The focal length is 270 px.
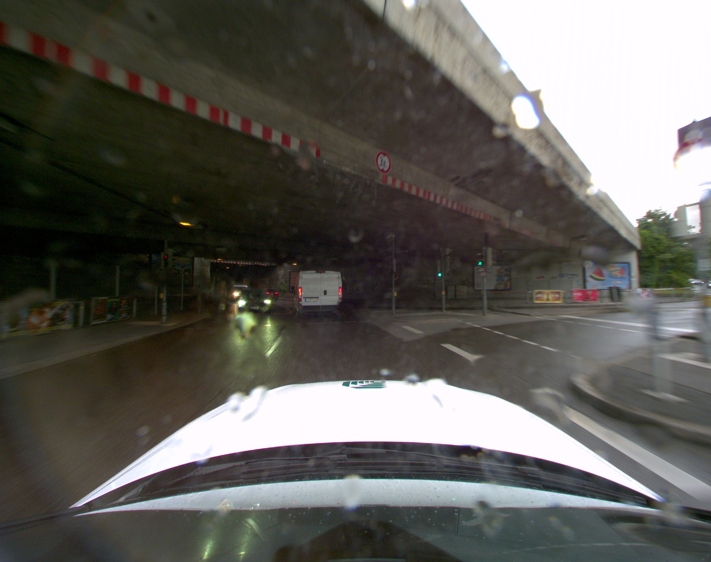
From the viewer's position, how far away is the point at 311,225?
42.0ft

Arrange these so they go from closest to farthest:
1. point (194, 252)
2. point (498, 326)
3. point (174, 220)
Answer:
point (498, 326) → point (174, 220) → point (194, 252)

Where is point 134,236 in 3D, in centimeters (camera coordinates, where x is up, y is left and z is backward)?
(250, 1331, -1567)

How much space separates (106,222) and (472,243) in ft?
71.8

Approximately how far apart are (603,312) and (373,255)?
61.9 ft

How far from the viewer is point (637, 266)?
2630 cm

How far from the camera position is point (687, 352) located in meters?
5.10

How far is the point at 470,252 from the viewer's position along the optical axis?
2249cm

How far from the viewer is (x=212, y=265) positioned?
36.9m

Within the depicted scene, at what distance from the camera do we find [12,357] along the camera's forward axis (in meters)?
5.26

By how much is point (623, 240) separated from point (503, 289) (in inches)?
401

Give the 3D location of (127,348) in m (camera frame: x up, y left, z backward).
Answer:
(-1.70, 5.83, -6.68)

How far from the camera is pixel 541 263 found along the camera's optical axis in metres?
27.9

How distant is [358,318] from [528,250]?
660 inches

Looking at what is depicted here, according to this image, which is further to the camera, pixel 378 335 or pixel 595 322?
pixel 595 322

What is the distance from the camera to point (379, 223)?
12.2m

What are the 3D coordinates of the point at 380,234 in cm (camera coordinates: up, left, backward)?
(249, -111, -1484)

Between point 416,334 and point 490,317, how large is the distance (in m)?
5.35

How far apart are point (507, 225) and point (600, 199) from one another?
528cm

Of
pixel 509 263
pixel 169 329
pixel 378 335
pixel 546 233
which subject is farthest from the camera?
pixel 509 263

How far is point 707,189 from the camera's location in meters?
4.80

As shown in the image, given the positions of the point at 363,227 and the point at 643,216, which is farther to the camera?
the point at 643,216

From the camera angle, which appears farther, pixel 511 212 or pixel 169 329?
pixel 511 212
